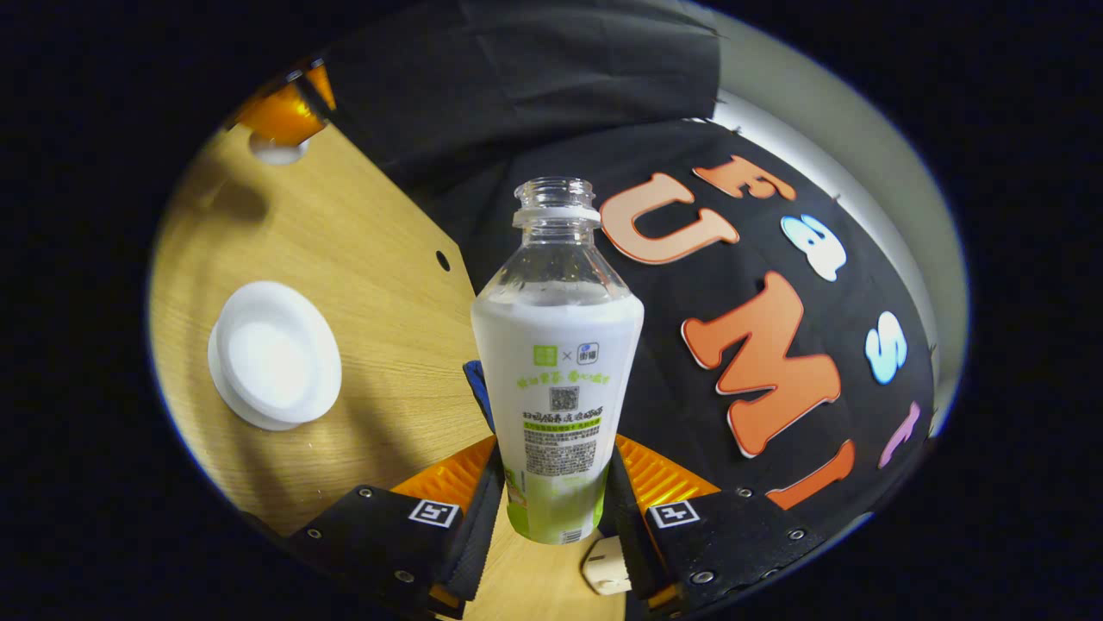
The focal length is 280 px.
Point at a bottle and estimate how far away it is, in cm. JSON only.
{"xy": [557, 311], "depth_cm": 7.5}
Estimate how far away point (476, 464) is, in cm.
10.4
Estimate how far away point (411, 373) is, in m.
0.319
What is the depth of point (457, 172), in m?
0.703
